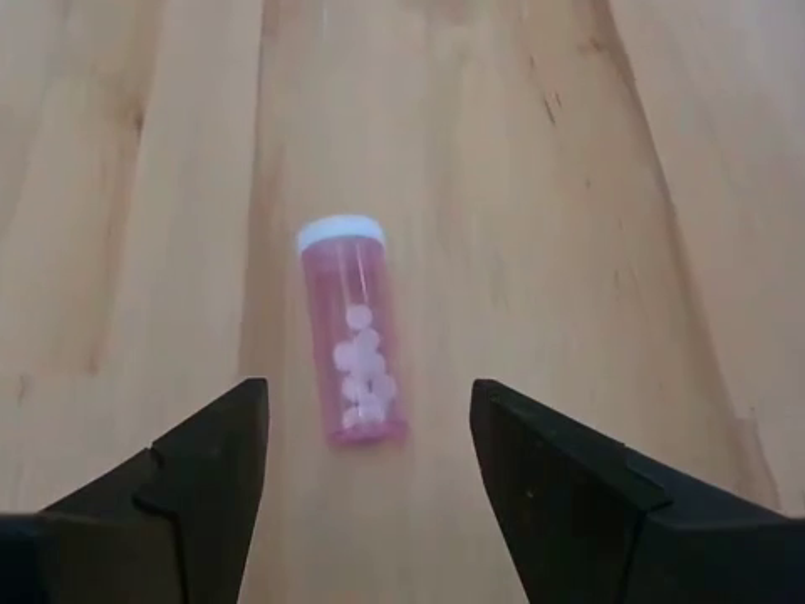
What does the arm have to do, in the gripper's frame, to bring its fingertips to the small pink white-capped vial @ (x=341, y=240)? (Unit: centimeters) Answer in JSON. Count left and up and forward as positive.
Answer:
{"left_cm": 0.7, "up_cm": 1.8, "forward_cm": 5.7}
